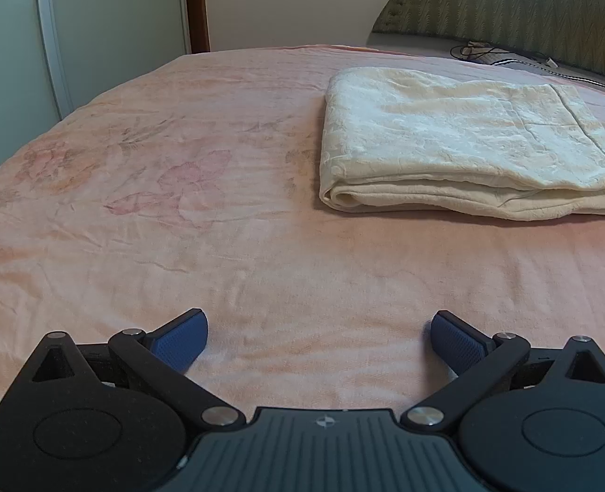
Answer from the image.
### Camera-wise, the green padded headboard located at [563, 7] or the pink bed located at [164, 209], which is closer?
the pink bed

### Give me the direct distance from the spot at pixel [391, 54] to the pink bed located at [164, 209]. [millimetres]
roughly 569 millimetres

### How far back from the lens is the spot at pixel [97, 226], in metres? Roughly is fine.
roughly 0.20 metres

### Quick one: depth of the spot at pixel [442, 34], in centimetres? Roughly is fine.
roughly 110 centimetres

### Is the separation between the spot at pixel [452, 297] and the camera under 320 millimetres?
yes

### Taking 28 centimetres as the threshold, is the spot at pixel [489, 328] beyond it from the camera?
no

